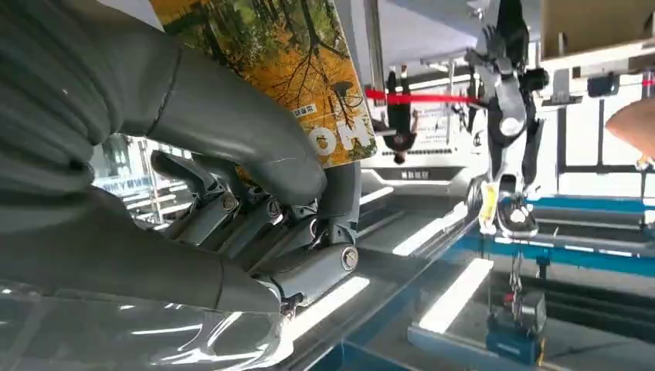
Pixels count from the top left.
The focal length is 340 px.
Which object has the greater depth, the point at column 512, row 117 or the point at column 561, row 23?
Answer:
the point at column 561, row 23
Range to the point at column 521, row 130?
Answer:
155 centimetres
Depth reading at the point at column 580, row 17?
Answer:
196 centimetres
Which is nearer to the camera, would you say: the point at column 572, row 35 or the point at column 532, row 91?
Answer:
the point at column 532, row 91
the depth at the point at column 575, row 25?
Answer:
196 centimetres
